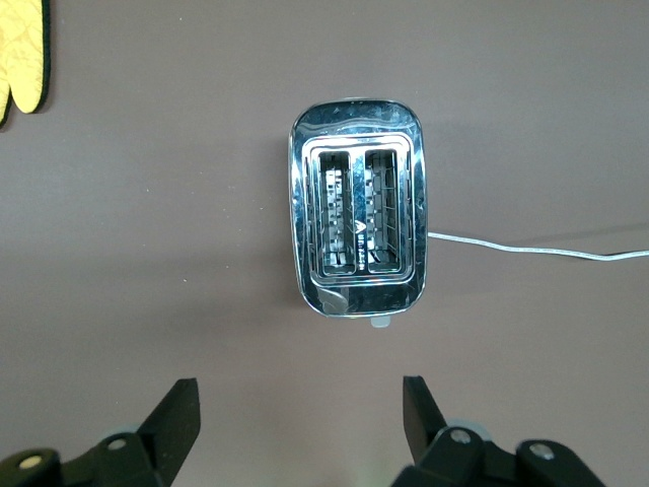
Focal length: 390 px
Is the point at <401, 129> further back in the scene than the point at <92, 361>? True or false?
false
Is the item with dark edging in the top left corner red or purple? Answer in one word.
Yellow
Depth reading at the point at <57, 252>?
62.3 centimeters
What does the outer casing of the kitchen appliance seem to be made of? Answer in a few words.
Shiny, polished metal
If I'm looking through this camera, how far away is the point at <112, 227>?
61.8 centimeters
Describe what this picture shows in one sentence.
A shiny silver two-slot toaster with a white cord sits on a plain greyish-brown surface, with a yellow, dark-edged item in the top left corner and black gripper fingers at the bottom.
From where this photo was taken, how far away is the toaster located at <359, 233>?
45.0 centimeters
